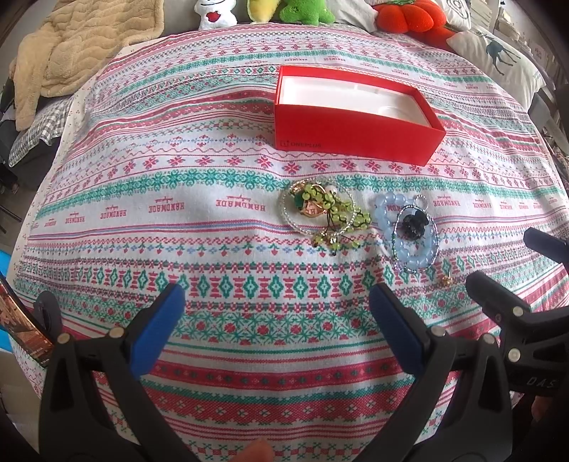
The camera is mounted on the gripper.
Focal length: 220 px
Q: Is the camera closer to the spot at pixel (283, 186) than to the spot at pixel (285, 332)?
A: Nope
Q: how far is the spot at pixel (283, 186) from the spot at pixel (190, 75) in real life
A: ~10.2 inches
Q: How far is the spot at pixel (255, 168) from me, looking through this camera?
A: About 7.6 inches.
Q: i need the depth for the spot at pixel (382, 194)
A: It's 7.4 inches away.
